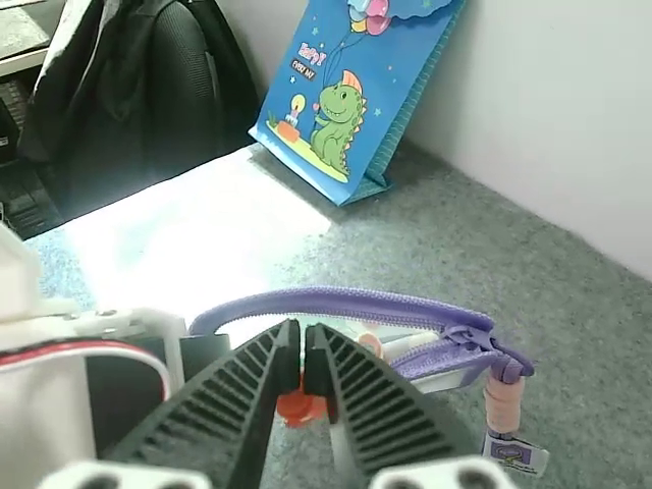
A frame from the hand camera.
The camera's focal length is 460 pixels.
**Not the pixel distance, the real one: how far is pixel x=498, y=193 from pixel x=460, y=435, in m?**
Close to 0.481 meters.

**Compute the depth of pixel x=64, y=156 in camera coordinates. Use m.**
I'd estimate 0.825 meters.

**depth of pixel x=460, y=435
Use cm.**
I'd say 8.6 centimeters.

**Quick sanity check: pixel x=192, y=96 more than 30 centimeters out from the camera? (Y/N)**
Y

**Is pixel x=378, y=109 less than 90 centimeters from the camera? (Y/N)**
Y

